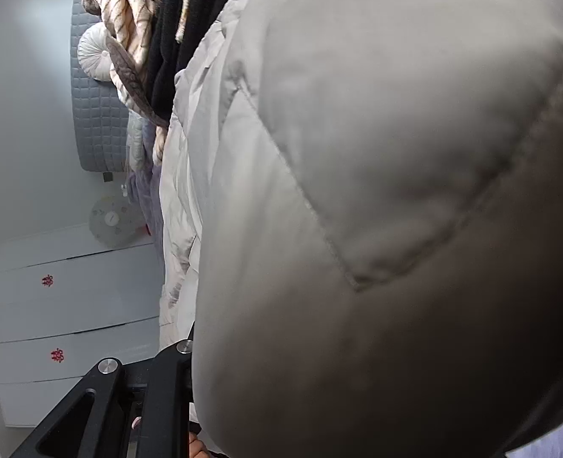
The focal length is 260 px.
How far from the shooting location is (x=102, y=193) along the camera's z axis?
1.877 metres

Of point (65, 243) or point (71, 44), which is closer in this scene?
point (71, 44)

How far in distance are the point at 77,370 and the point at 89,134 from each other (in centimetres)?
175.1

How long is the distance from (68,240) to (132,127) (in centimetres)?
172.5

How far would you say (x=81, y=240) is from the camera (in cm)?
193.8

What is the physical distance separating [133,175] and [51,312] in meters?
1.437

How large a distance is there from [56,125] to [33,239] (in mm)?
1268

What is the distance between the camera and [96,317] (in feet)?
5.427

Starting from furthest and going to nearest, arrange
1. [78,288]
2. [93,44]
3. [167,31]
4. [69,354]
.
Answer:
1. [78,288]
2. [69,354]
3. [93,44]
4. [167,31]

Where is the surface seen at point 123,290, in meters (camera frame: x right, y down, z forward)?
(-1.338, 0.528, 1.911)

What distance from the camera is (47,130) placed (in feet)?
3.823

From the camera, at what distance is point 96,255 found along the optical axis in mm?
1948

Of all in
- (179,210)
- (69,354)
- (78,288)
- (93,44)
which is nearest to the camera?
(179,210)

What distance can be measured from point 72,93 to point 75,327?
173.2 centimetres

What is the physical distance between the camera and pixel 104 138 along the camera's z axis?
1.354m

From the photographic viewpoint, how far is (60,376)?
1.208 metres

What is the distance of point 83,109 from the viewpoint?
112.8 cm

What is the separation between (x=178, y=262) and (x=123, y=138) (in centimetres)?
162.2

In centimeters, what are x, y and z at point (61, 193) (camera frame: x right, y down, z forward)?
(-181.5, -30.4, 160.7)

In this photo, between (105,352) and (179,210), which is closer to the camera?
(179,210)

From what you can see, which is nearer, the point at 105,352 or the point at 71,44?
the point at 71,44

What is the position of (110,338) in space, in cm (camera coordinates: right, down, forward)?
(-132.8, 87.1, 162.2)

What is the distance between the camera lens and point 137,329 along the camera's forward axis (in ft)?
5.826
